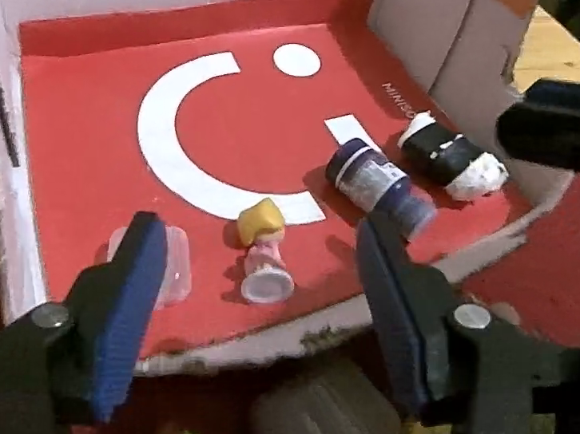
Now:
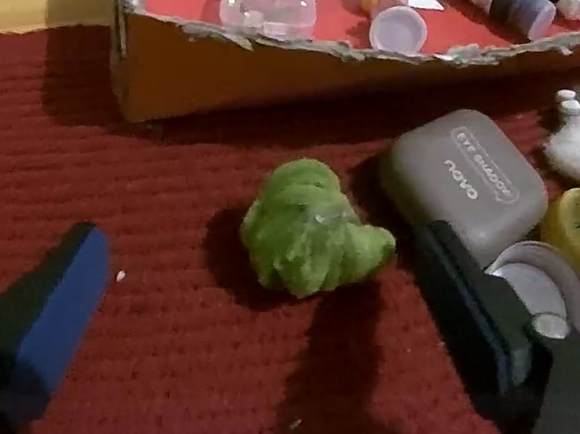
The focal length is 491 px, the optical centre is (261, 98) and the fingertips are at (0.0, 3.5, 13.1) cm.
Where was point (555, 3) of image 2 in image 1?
[442, 193]
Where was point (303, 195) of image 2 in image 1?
out of view
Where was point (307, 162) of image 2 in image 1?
out of view
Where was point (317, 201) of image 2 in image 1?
out of view
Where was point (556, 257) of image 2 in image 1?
out of view
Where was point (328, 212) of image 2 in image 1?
out of view
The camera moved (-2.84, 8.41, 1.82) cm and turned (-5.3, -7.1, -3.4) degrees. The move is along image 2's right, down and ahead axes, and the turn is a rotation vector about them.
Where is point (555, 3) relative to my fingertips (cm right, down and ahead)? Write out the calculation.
Match in image 1: (442, 193)
Lens distortion: too large to triangulate
Depth by eye ≈ 22.7 cm
Right of the camera ≈ 15.9 cm
Down from the camera ≈ -5.1 cm
From the fingertips = (right, down, depth) - fingertips = (15.9, -5.1, 22.7) - (0.0, 3.5, 13.1) = (15.9, -8.6, 9.6) cm
Between the fingers? no
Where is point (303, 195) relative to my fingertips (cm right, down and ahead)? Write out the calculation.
Match in image 1: out of view, so can't triangulate
Depth by eye ≈ 11.9 cm
Right of the camera = (x - centre x) × depth / focal length = (303 - 261) × 11.9 / 491 = 1.0 cm
Down from the camera = (y - centre y) × depth / focal length = (195 - 98) × 11.9 / 491 = 2.4 cm
From the fingertips = (right, down, depth) - fingertips = (1.0, 2.4, 11.9) - (0.0, 3.5, 13.1) = (1.0, -1.1, -1.2) cm
Between the fingers? maybe
